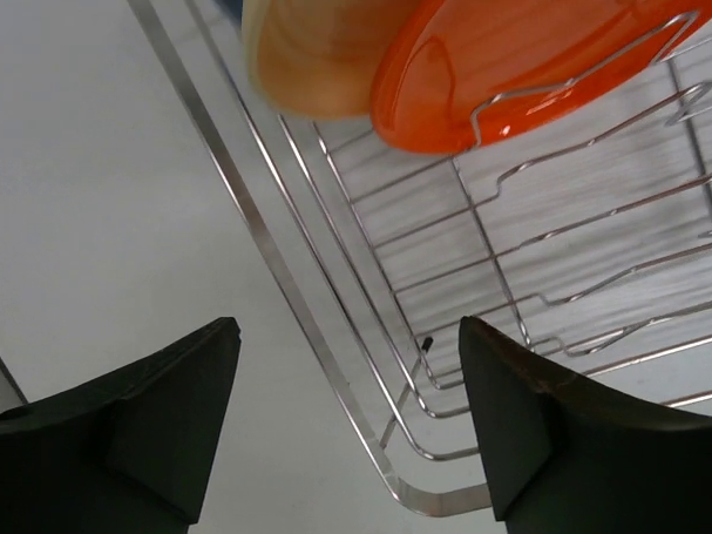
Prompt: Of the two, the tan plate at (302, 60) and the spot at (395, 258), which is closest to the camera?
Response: The tan plate at (302, 60).

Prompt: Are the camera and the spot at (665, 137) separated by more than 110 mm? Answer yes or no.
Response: Yes.

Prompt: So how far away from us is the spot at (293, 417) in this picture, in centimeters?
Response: 34.7 cm.

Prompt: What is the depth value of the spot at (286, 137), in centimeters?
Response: 28.3 cm.

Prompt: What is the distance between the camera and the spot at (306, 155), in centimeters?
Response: 28.5 cm.

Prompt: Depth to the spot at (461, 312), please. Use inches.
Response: 11.6 in.

